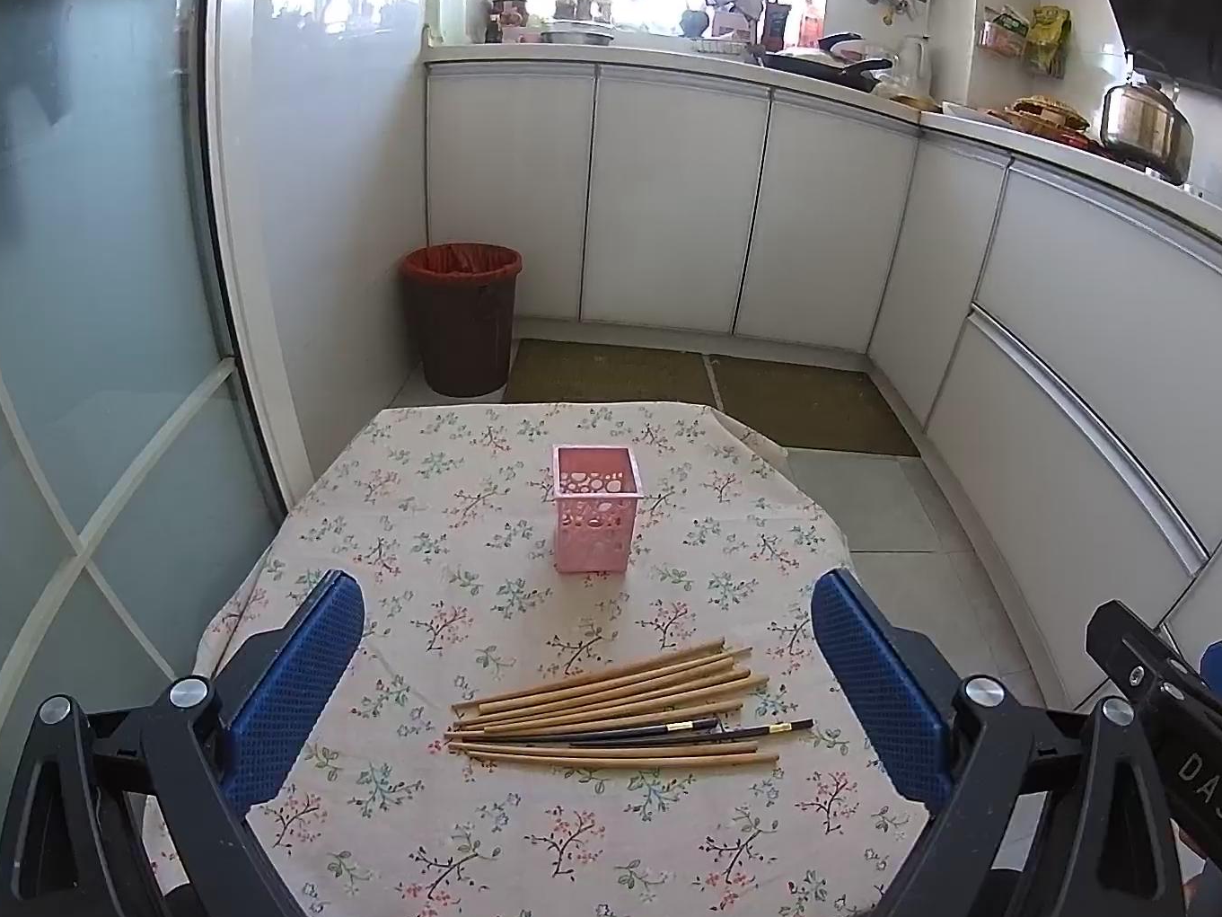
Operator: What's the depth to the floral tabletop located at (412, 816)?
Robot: Approximately 31.1 cm.
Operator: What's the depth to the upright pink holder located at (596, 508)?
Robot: Approximately 48.4 cm.
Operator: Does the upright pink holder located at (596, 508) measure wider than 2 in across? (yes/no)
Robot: Yes.
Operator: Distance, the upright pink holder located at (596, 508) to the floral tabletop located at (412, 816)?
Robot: Approximately 30.3 cm.
